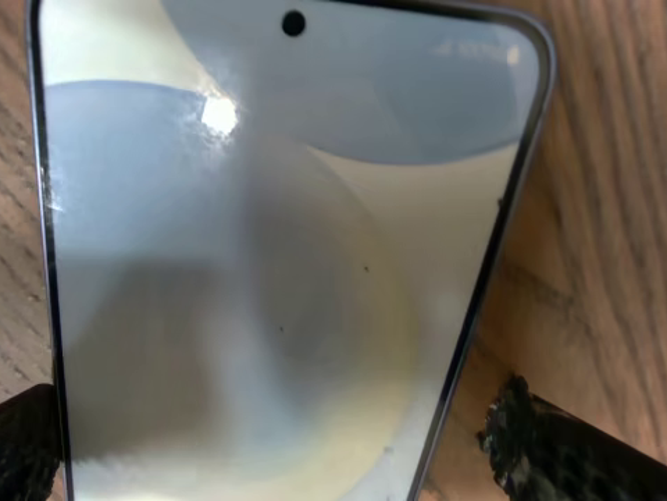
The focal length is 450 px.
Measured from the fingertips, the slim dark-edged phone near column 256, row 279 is 3.0 cm away.
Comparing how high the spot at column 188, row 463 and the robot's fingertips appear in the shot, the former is lower.
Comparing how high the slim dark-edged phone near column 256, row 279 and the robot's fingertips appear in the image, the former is higher.
